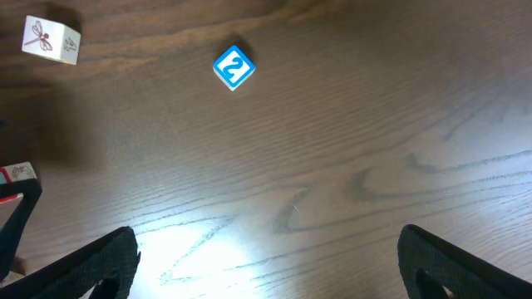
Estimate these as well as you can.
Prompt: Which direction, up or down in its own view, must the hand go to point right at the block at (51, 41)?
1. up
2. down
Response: 1. up

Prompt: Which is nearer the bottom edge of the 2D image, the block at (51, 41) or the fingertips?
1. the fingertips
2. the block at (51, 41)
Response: 1. the fingertips

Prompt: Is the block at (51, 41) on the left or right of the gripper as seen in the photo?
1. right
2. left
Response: 2. left

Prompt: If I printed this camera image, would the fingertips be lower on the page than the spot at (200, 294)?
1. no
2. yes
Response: 1. no

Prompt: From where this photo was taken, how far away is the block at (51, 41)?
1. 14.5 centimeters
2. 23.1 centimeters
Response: 2. 23.1 centimeters

